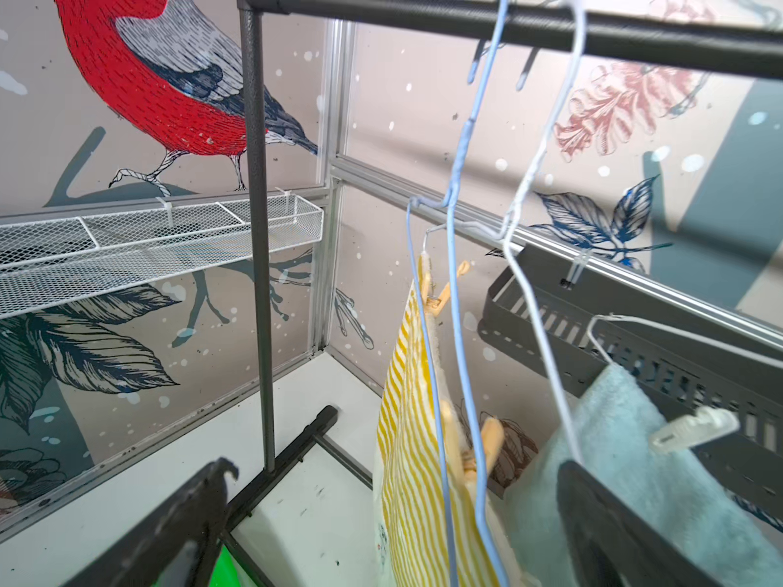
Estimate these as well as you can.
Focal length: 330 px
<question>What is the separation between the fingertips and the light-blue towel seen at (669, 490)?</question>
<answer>0.261 metres</answer>
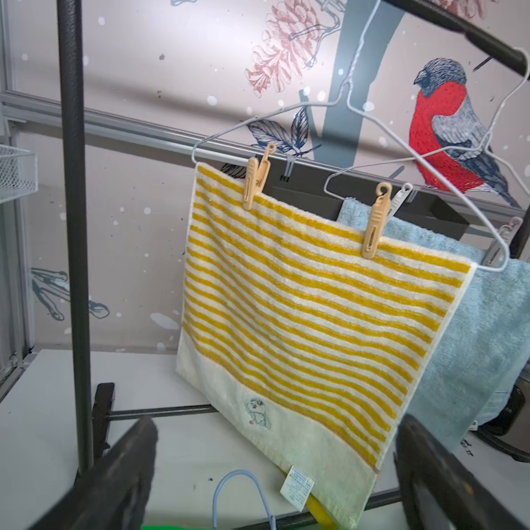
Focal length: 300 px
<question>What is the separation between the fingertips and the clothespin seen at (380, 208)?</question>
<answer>0.225 metres</answer>
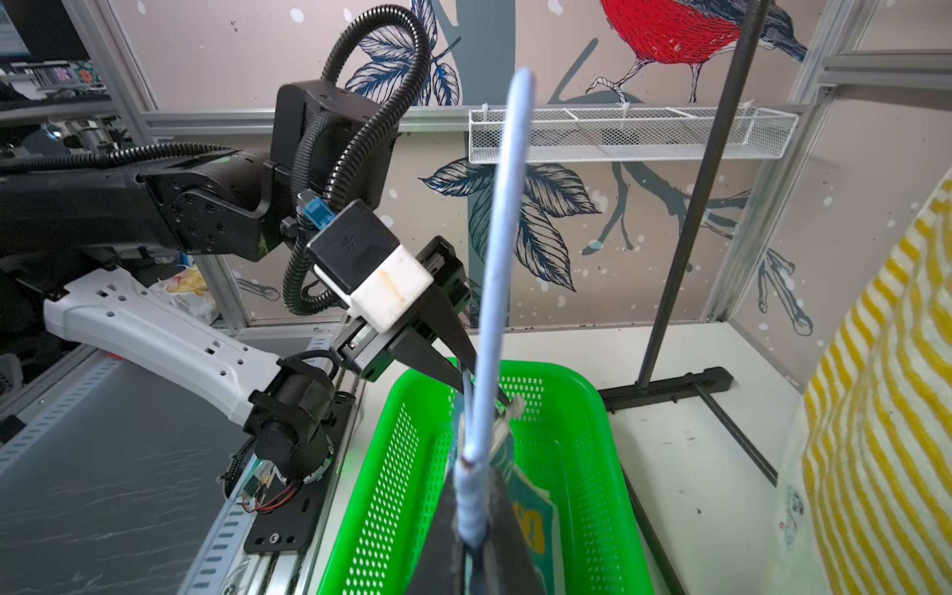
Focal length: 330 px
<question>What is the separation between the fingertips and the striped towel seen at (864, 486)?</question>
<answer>0.291 metres</answer>
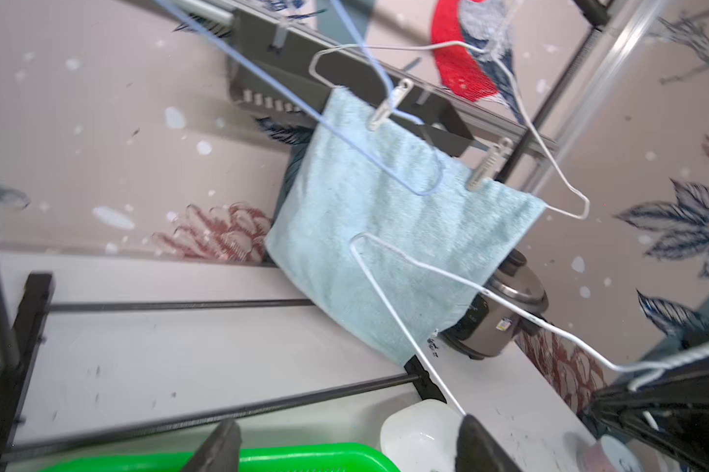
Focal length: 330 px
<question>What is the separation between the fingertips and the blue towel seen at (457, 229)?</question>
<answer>0.401 metres</answer>
